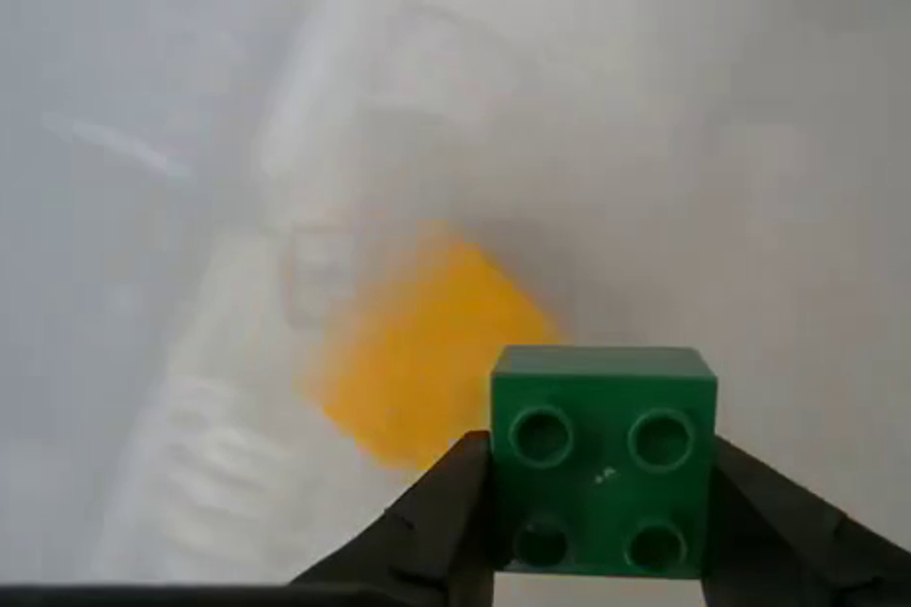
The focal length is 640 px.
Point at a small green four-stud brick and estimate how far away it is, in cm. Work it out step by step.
Location: (600, 461)
Edge pixels: (494, 463), (714, 463)
Size in pixels = 714 − 494 = 220 px
Real size ≈ 3.1 cm
Depth = focal length × real size ÷ size in pixels = 640 × 3.1 ÷ 220 = 9.0 cm
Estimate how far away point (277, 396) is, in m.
0.21
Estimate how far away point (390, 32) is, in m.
0.18
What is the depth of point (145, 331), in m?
0.20
